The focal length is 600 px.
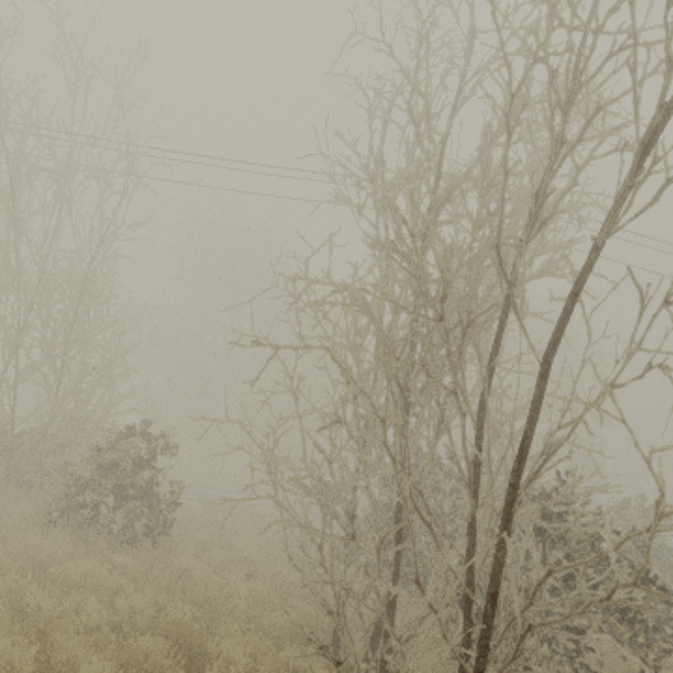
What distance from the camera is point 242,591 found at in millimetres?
11625

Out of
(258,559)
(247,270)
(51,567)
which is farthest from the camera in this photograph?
(247,270)

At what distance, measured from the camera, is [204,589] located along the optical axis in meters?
10.5

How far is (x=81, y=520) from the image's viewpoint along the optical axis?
1386 centimetres

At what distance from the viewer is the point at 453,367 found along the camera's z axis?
5.33 m

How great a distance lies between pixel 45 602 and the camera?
809 cm

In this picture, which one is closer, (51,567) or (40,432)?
(51,567)

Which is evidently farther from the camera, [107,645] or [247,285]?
[247,285]

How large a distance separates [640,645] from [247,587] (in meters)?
6.58

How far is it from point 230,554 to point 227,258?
1197 inches

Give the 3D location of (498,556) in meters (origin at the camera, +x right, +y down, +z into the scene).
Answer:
(1.16, 1.57, 4.86)

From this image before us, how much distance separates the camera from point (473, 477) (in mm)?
5821

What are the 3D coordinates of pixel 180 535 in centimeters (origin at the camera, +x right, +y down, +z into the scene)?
(-383, 465, 1486)

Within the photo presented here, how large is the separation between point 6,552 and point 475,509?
9.28 metres

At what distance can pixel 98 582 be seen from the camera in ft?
33.2

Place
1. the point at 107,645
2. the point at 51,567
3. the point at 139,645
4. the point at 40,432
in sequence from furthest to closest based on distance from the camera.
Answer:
the point at 40,432 → the point at 51,567 → the point at 107,645 → the point at 139,645

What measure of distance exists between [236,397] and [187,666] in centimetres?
3174

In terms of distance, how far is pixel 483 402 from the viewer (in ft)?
19.1

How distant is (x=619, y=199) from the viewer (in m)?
4.11

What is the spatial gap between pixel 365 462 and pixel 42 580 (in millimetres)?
6627

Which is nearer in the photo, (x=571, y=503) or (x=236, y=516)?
(x=571, y=503)

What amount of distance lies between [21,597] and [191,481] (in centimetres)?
2521
